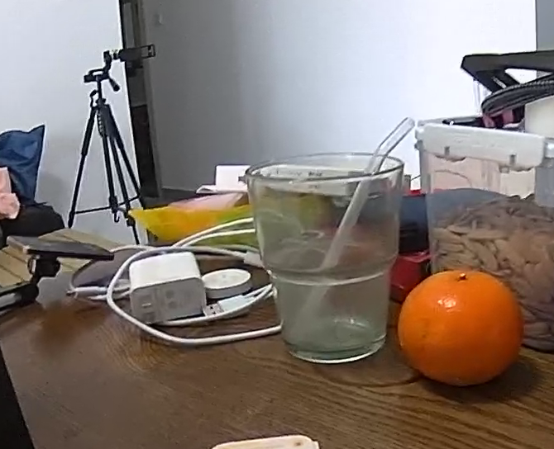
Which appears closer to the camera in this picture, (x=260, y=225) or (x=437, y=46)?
(x=260, y=225)

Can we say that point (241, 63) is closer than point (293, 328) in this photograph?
No

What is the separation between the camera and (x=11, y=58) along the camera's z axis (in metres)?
2.31

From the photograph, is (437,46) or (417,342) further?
(437,46)

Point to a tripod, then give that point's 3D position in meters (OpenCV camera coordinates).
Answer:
(104, 144), at (-0.692, -0.346, 2.423)

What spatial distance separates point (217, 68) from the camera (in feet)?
12.54

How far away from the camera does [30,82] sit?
7.804 ft

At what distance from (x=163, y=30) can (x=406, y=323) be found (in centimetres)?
414.7

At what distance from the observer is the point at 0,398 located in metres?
0.26

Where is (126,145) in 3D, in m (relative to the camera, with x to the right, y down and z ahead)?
(-0.657, -0.363, 2.643)

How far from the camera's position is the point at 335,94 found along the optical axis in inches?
125.37

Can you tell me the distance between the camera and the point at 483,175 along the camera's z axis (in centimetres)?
33.3

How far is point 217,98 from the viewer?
3.89m

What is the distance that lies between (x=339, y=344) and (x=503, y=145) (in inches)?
5.65

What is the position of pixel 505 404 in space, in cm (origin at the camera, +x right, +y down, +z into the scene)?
(11.4, 8.7, 28.2)

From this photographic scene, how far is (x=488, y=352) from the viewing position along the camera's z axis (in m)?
0.28

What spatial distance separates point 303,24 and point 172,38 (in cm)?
119.4

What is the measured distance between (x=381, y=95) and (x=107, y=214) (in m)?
1.41
